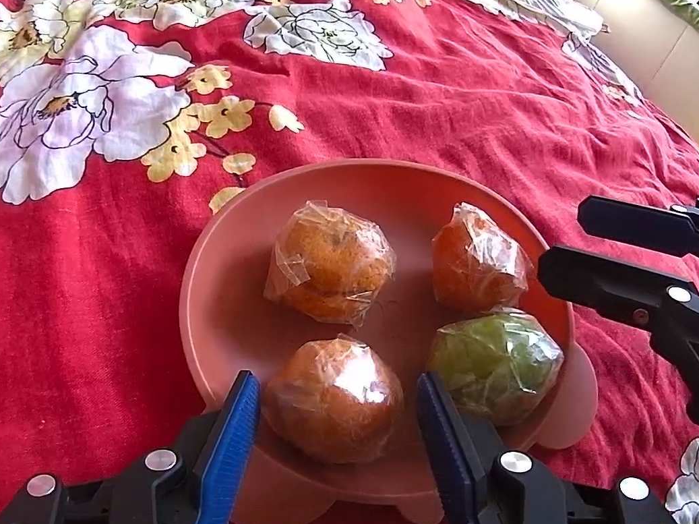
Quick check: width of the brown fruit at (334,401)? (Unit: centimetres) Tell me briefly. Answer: The brown fruit at (334,401) measures 3.9 cm across.
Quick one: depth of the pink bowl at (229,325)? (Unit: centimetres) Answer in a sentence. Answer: The distance from the camera to the pink bowl at (229,325) is 14.2 cm.
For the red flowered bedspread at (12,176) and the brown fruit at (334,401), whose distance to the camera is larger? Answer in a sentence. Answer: As for the red flowered bedspread at (12,176) and the brown fruit at (334,401), the farther away is the red flowered bedspread.
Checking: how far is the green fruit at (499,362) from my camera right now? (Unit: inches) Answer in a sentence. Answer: The camera sees the green fruit at (499,362) at a depth of 5.0 in.
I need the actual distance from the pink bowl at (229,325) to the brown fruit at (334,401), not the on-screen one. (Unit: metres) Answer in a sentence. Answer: The distance of the pink bowl at (229,325) from the brown fruit at (334,401) is about 0.049 m.
